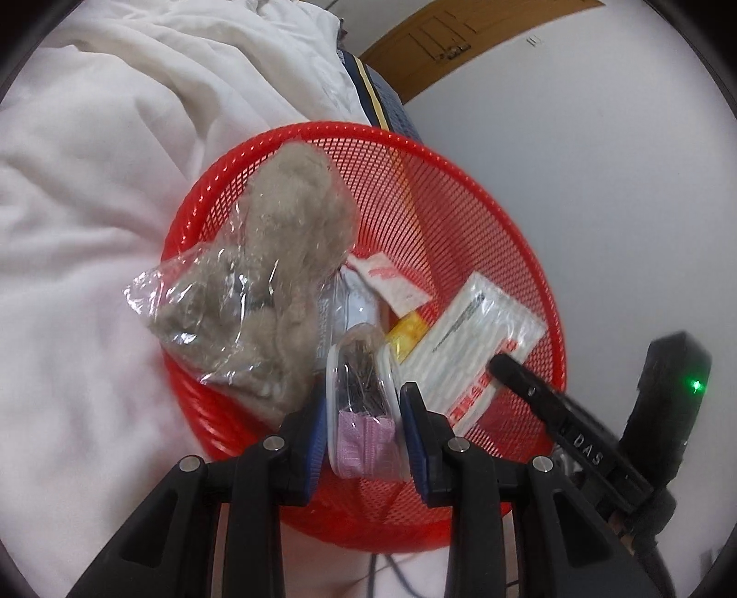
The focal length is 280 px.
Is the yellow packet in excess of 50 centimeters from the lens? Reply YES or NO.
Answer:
NO.
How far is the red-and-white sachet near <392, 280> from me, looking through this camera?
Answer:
27.5 centimeters or so.
